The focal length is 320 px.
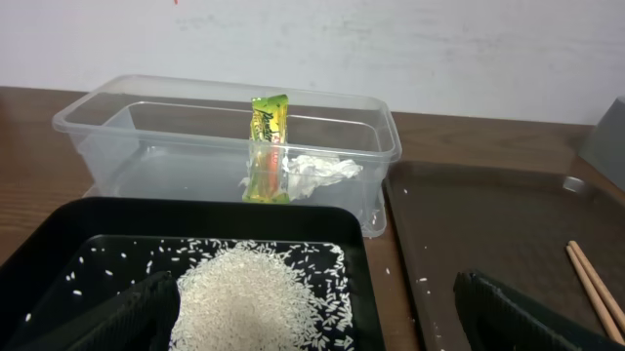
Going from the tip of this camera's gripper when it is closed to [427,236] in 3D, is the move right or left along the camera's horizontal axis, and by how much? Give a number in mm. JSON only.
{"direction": "right", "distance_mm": 122}

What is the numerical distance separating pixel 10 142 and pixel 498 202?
0.658m

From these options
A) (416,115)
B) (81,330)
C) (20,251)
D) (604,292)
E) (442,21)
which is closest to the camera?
(81,330)

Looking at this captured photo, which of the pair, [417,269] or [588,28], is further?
[588,28]

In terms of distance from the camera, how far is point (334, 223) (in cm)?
31.0

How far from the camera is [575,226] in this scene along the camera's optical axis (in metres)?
0.374

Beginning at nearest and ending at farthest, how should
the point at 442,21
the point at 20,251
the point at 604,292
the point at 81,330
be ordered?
the point at 81,330 < the point at 20,251 < the point at 604,292 < the point at 442,21

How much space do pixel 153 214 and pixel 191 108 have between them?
0.522 feet

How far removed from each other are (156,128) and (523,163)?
54.4 centimetres

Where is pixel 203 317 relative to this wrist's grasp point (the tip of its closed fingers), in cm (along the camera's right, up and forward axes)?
(-8.5, -7.6, 14.9)

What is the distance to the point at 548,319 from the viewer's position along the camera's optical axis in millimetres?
64

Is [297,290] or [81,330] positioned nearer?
[81,330]

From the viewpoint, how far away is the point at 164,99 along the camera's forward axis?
39.4 cm

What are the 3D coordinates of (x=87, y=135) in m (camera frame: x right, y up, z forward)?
(-0.205, 0.037, 0.283)

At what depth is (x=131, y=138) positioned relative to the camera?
0.281 meters

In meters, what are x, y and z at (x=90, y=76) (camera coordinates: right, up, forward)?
(-0.410, 0.182, 0.572)

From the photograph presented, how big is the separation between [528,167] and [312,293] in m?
0.411

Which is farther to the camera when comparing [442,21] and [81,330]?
[442,21]

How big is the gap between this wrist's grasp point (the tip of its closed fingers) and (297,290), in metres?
0.190

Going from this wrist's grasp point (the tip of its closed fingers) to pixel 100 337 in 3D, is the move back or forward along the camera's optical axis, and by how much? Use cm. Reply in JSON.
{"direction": "back", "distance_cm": 3.2}

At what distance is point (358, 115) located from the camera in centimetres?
38.5

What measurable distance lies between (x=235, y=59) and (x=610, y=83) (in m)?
0.702

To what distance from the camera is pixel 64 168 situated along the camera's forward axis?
39.3 centimetres

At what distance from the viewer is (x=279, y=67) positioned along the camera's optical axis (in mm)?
570

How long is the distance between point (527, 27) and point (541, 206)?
332 mm

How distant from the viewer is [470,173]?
0.446m

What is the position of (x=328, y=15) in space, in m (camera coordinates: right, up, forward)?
(0.023, 0.267, 0.524)
